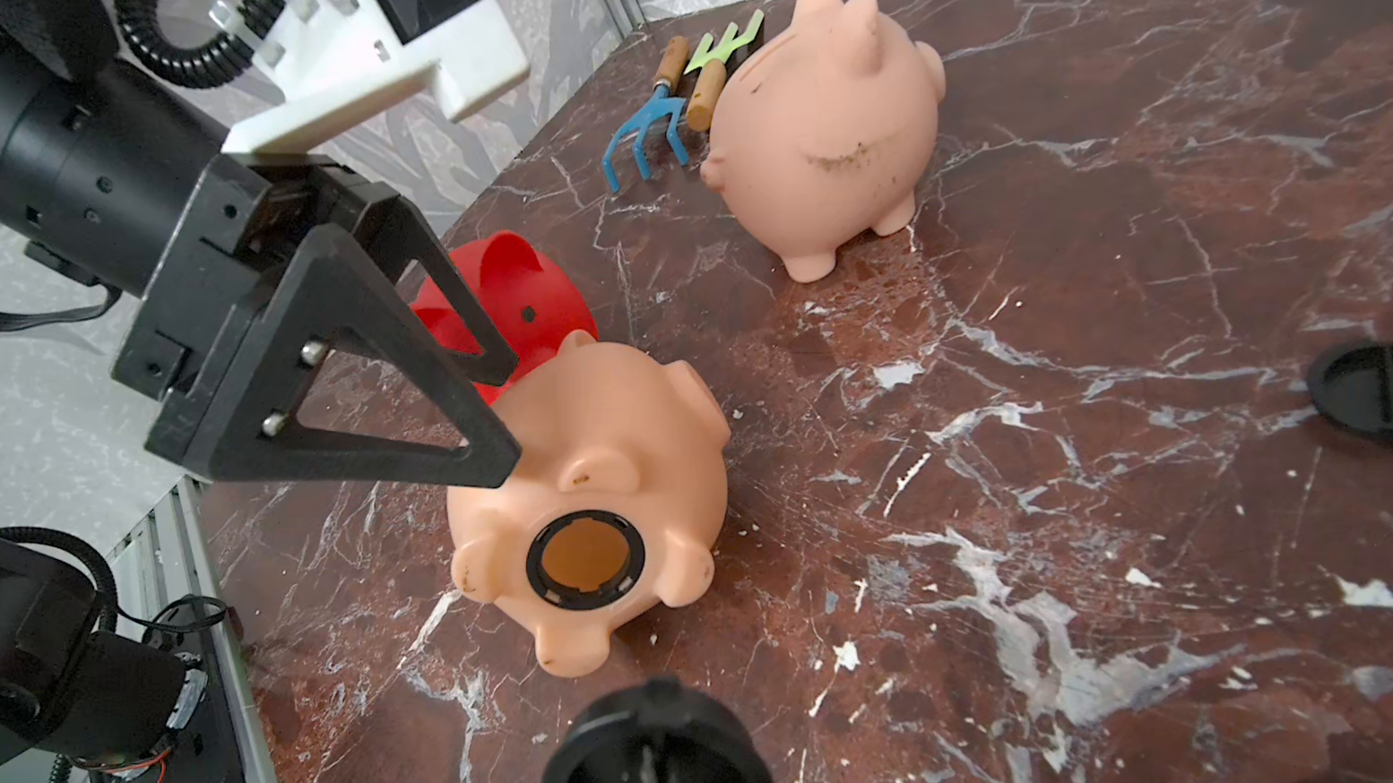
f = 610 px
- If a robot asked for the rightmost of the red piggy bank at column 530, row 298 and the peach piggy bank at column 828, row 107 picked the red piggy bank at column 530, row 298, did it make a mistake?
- Yes
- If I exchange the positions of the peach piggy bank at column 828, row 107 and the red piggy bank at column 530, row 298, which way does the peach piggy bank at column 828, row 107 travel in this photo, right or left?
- Left
